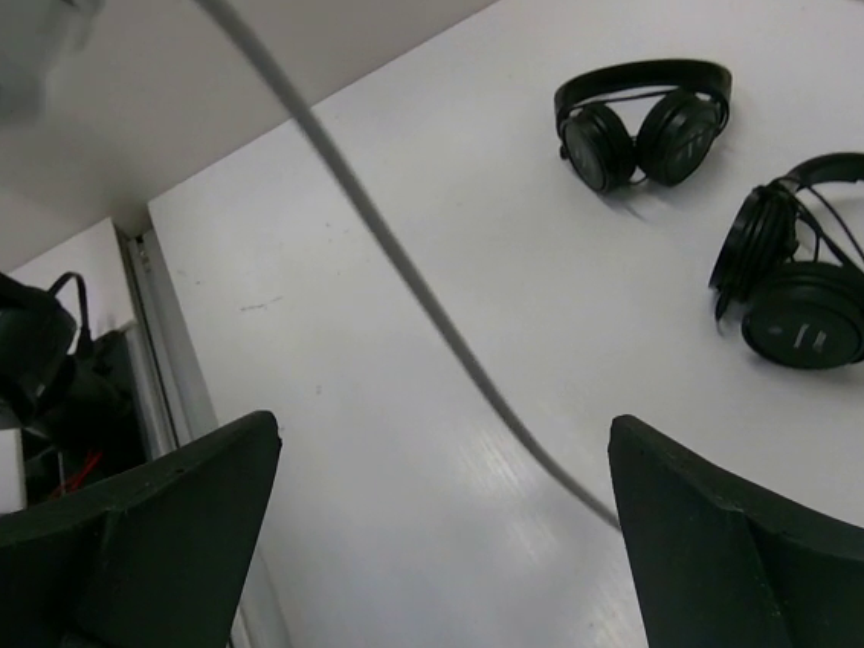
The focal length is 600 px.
Still short of the headphones located at <683, 126> after the jaws advance 0.18 m straight ahead? Answer yes or no.
=> yes
Is the headphones located at <683, 126> rightward of where the gripper currently is? Answer yes or no.
=> yes
